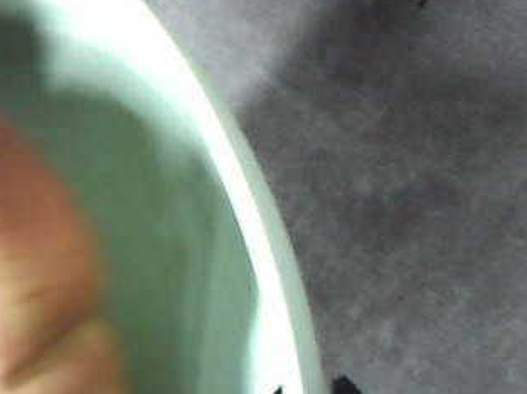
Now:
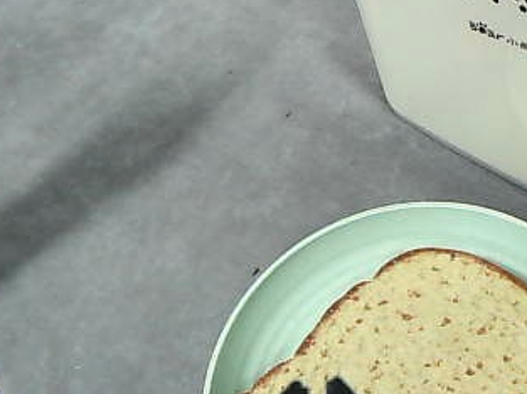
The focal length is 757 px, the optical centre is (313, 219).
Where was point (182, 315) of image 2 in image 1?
hidden
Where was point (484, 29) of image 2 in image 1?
out of view
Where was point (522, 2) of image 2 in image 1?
out of view
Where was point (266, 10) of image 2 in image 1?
out of view
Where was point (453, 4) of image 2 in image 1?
out of view
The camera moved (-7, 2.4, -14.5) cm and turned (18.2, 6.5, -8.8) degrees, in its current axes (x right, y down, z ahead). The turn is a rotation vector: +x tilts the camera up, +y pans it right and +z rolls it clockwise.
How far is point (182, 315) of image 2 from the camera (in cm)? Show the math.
Match in image 1: hidden, so can't triangulate
Depth: about 43.6 cm
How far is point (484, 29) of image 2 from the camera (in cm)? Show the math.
Match in image 1: out of view, so can't triangulate
Depth: about 32.6 cm
